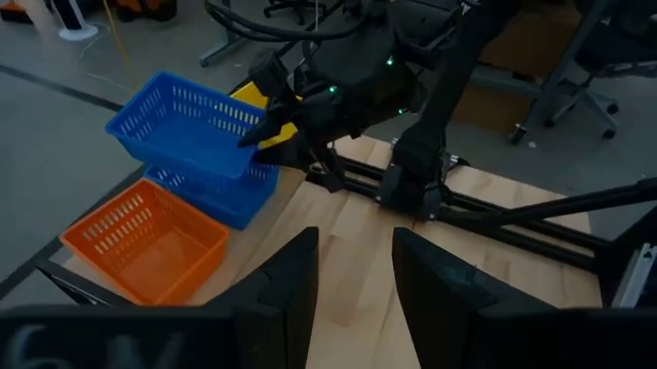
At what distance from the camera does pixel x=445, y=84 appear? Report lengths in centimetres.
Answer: 52.9 centimetres
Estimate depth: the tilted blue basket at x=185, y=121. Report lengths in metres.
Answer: 0.495 metres
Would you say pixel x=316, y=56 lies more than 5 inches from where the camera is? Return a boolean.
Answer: True
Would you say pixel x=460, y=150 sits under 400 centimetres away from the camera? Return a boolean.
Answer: True
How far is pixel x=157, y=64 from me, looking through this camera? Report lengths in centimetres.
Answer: 271.0 centimetres
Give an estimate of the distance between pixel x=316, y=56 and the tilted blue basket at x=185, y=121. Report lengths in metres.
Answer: 0.284 metres
